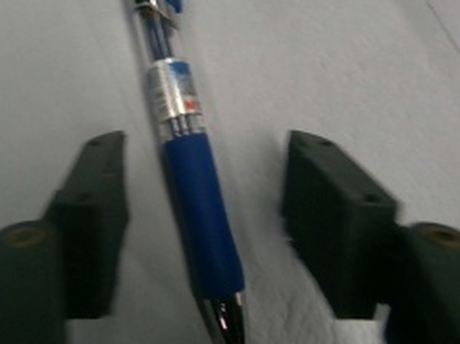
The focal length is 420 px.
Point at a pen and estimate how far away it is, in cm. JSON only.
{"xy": [212, 260], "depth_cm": 9.9}
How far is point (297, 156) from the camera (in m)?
0.084
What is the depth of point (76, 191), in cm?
7.2
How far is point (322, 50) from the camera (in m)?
0.118
